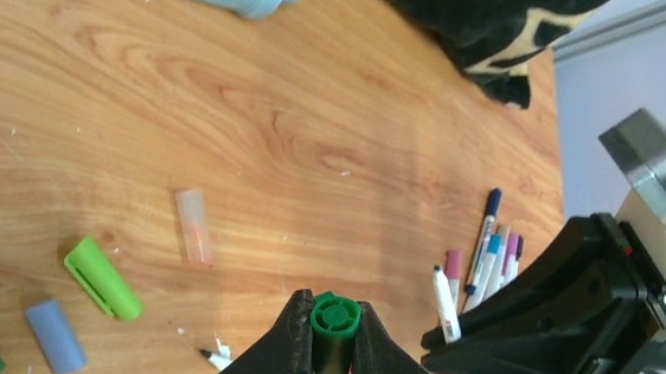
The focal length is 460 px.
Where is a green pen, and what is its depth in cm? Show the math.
Location: (88, 264)
Opposite edges: (75, 247), (130, 319)
Span in the image = sqrt((130 - 75)^2 + (319 - 247)^2) = 91 px
Physical span ≈ 3.9 cm
Depth = focal length * physical span / span in the image = 460 * 3.9 / 91 = 19.7 cm
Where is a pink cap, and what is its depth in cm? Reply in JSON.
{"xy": [454, 258], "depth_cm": 43.5}
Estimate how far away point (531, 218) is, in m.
0.620
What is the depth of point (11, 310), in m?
0.182
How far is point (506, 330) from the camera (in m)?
0.254
